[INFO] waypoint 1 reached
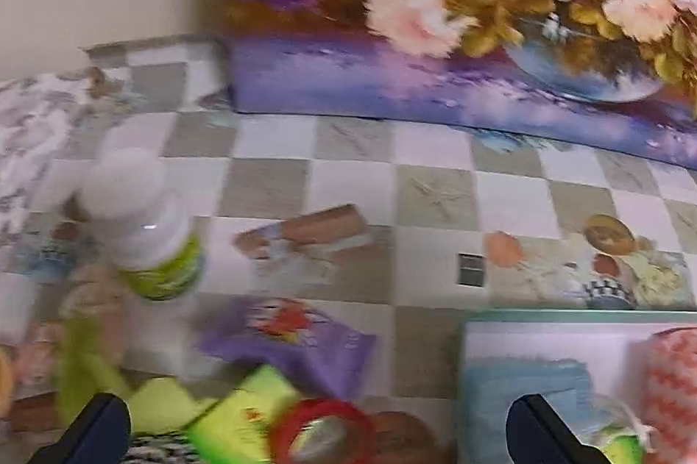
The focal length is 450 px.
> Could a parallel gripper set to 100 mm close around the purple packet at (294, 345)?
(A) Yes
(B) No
(A) Yes
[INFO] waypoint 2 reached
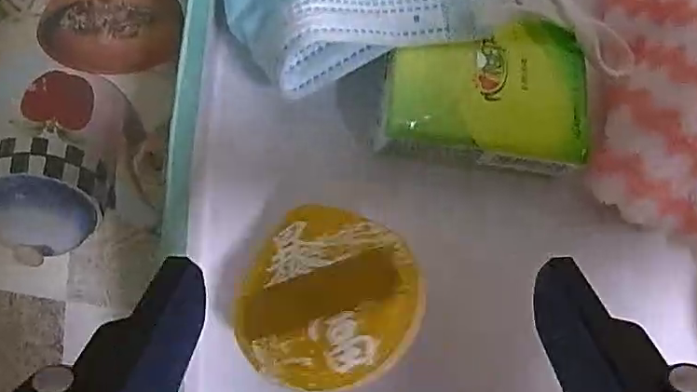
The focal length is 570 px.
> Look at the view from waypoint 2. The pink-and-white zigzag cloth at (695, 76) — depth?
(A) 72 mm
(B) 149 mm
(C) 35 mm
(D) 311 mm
(B) 149 mm
